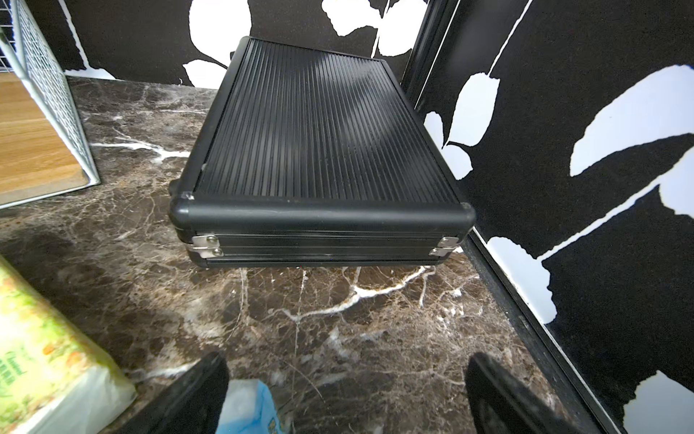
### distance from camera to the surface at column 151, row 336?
The surface at column 151, row 336 lies at roughly 15.0 cm from the camera.

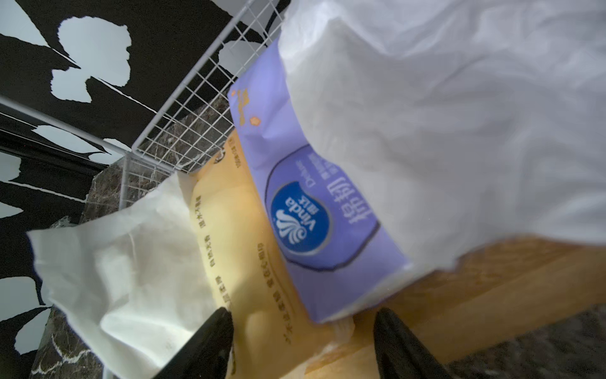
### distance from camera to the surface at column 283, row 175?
The surface at column 283, row 175 lies at roughly 8.5 cm from the camera.

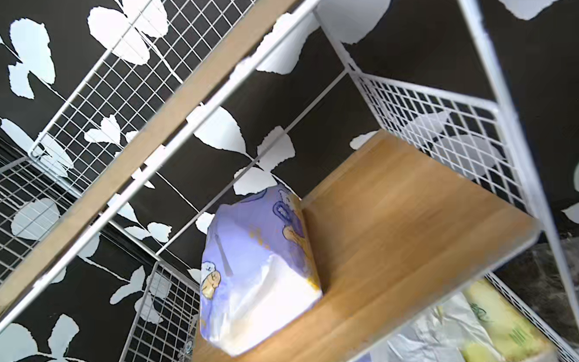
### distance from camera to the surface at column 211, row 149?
The surface at column 211, row 149 lies at roughly 48.8 cm from the camera.

